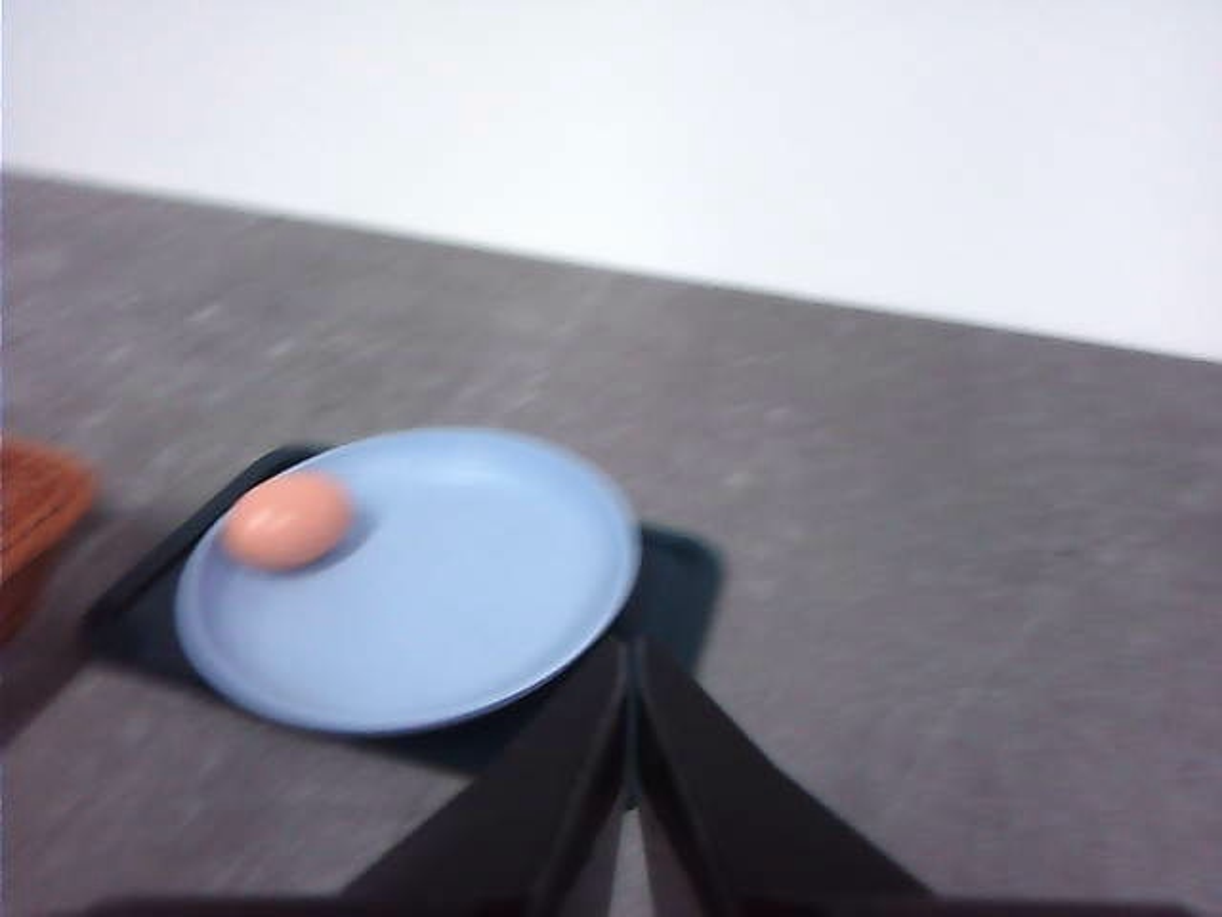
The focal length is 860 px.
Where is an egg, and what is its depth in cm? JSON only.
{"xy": [294, 516], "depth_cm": 39.8}
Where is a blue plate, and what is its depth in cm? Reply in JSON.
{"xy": [485, 562], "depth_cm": 43.4}
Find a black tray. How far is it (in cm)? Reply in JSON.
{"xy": [128, 621], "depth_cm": 39.7}
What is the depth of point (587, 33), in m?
0.673
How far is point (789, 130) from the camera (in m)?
0.679
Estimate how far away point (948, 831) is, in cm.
34.1
